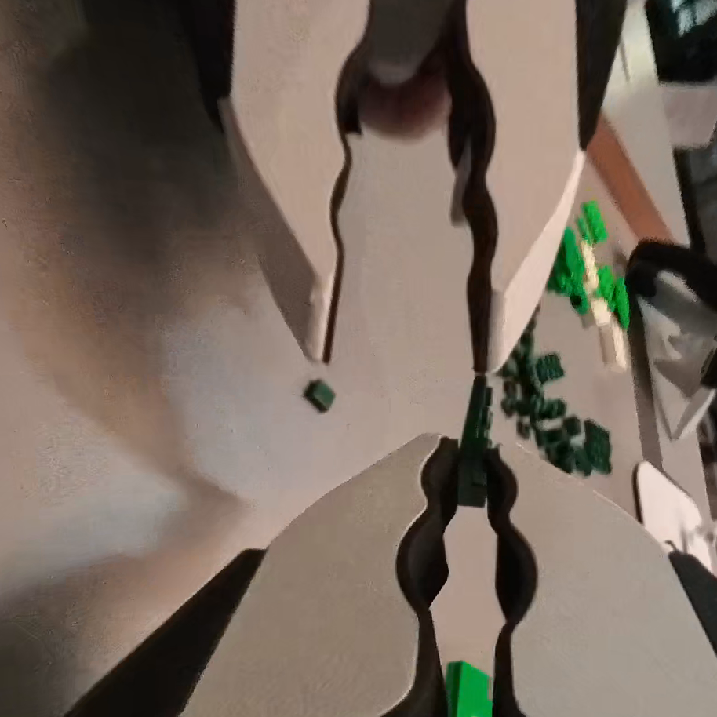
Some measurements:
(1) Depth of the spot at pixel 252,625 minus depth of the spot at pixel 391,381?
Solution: Around -167 millimetres, I think.
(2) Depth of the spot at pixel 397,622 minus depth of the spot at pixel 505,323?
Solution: Around -74 millimetres, I think.
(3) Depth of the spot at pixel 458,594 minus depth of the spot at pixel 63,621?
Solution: Around 95 millimetres, I think.
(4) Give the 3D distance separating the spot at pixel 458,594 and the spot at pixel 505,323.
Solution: Looks like 124 millimetres.
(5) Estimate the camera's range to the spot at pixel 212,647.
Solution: I'd say 77 millimetres.
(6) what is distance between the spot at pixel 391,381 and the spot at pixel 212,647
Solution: Somewhere around 174 millimetres.
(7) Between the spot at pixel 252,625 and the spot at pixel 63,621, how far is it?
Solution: Straight line: 73 millimetres.
